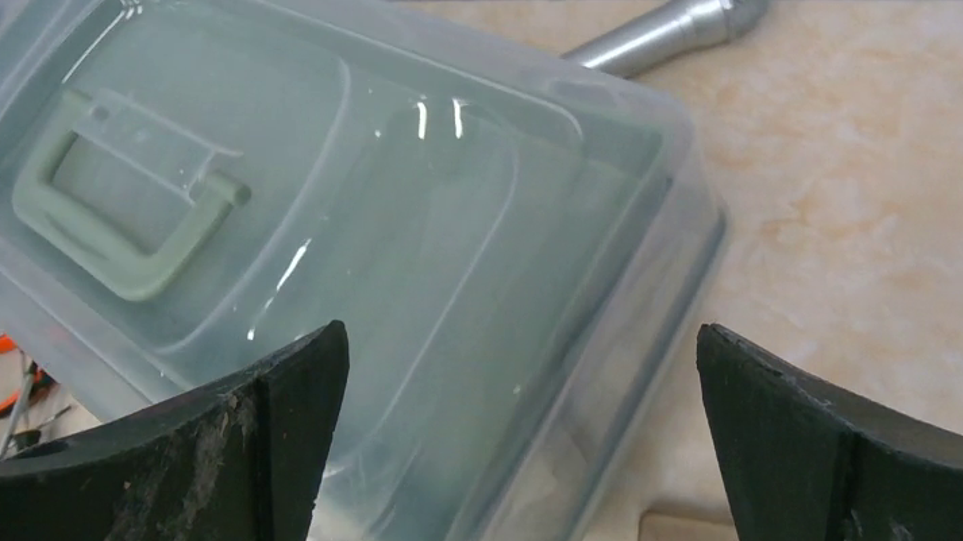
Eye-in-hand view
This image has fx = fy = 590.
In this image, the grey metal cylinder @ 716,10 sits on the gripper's right.
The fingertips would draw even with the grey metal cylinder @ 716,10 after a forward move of 0.296 m.
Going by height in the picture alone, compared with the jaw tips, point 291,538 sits lower.
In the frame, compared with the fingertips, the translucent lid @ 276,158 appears higher.
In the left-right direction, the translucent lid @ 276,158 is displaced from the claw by 0.098 m left.
